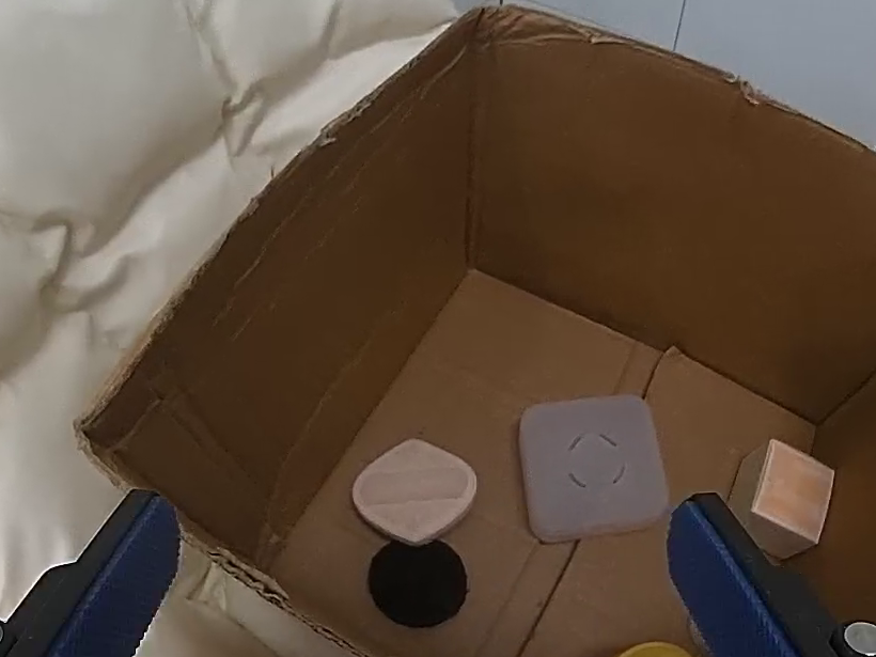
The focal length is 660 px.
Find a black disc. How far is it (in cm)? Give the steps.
Pixel: (418, 582)
Opposite edges: (366, 586), (467, 583)
Size in pixels = √((467 − 366)² + (586 − 583)²) = 101 px
Real size ≈ 5.6 cm
Depth = focal length × real size ÷ size in pixels = 660 × 5.6 ÷ 101 = 36.6 cm
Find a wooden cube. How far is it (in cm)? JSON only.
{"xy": [790, 494], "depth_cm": 32.9}
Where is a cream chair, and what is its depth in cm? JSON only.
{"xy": [52, 198], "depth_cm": 30.2}
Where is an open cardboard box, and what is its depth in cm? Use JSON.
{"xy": [640, 155], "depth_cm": 32.5}
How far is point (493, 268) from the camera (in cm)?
46.3
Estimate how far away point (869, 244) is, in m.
0.28
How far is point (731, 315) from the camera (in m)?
0.37
